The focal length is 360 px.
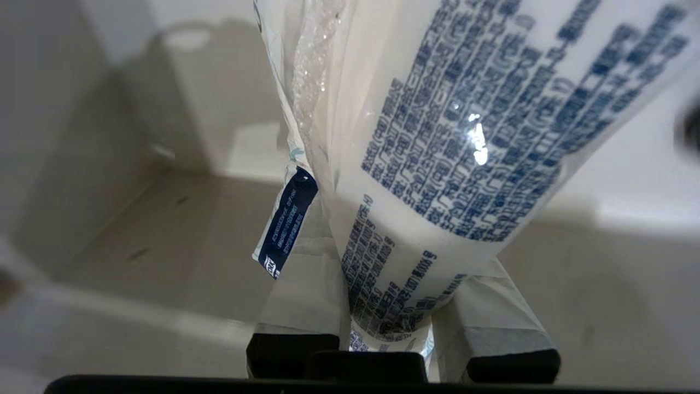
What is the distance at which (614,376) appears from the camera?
214 millimetres

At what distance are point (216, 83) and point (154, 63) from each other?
1.92 inches

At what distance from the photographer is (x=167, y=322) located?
251mm

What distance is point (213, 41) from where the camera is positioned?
0.796ft

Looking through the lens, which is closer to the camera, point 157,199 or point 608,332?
point 608,332

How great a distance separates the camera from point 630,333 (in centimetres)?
23.3

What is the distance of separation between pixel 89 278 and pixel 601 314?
0.383 m

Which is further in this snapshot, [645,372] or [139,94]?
[139,94]

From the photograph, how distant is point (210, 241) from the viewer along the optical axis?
305mm

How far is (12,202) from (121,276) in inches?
3.41

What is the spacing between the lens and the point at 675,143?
220 mm

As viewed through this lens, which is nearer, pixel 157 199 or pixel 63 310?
pixel 63 310

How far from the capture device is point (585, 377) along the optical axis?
0.706ft

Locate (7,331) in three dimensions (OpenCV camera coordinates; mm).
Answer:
(-249, 96, 254)

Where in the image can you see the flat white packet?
(438, 137)

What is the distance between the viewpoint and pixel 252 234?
0.310 m

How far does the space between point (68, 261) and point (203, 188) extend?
0.120 meters

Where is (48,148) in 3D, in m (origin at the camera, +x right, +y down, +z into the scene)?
(-0.215, -0.037, 0.249)
